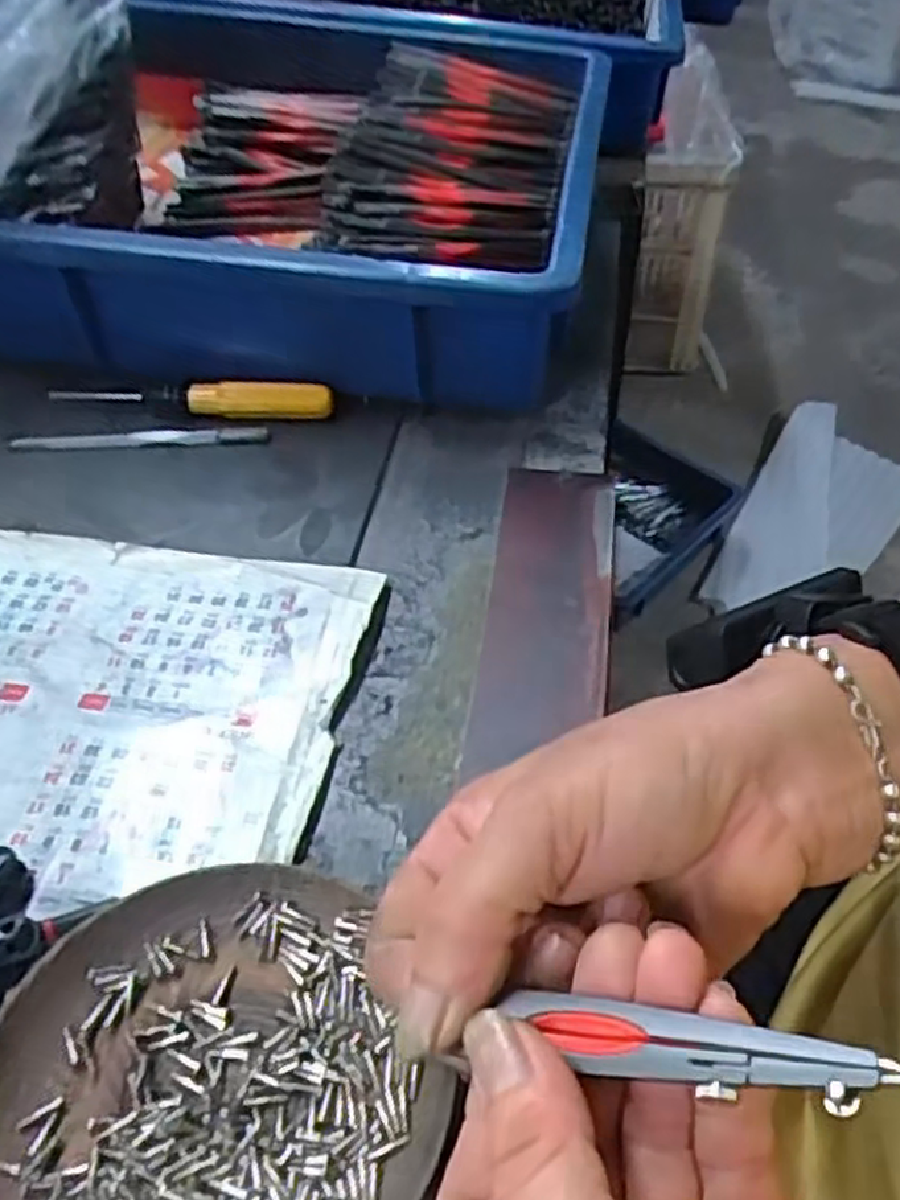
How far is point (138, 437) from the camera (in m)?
0.426
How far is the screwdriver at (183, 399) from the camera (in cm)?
44.5
